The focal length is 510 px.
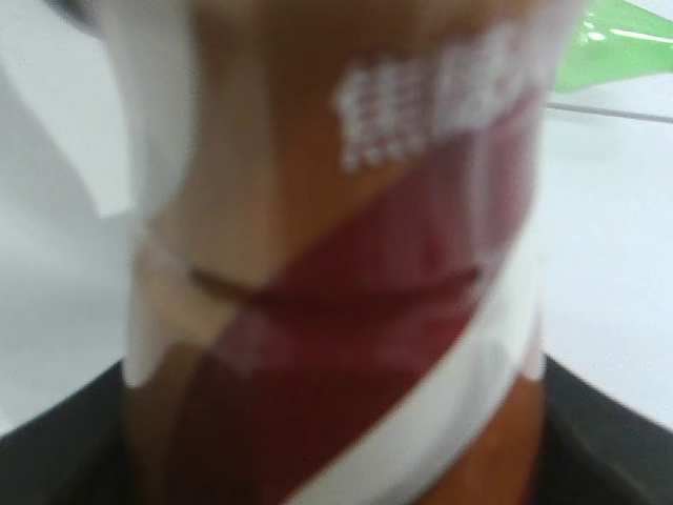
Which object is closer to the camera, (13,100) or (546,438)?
(546,438)

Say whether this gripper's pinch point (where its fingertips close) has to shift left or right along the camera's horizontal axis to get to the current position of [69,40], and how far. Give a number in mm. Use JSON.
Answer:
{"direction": "left", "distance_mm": 84}

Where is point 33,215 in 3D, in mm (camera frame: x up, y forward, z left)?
(6, 164, 96)

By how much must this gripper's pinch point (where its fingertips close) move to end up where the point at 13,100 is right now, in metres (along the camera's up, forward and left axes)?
(0.064, 0.031, 0.094)

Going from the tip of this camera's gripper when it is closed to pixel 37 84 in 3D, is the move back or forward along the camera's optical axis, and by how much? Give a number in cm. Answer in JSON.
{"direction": "forward", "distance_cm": 3.7}

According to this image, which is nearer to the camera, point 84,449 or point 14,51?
point 84,449

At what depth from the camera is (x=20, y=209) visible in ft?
0.53

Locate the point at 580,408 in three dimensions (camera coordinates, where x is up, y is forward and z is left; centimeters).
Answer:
(-2.6, 7.6, -3.6)

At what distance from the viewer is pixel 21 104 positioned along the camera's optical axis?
6.09 inches

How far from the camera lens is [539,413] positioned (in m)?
0.07

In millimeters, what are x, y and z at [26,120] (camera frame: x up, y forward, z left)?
(34, 157, 94)

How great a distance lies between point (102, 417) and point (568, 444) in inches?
2.50

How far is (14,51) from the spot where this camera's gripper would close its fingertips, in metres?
0.12

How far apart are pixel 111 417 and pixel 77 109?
5.14 inches

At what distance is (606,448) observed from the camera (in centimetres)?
6.6

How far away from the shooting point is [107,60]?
0.18 metres

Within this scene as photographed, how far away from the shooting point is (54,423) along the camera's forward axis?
2.86 inches

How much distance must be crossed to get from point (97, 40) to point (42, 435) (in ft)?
0.47

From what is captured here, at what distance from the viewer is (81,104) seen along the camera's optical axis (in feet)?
0.57

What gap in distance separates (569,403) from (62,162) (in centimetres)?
16.4

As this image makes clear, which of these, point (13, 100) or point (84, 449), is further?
point (13, 100)

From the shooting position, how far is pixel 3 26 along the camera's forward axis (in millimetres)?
145

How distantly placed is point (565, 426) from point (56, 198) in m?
0.16

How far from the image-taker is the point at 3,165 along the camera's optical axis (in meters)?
0.15
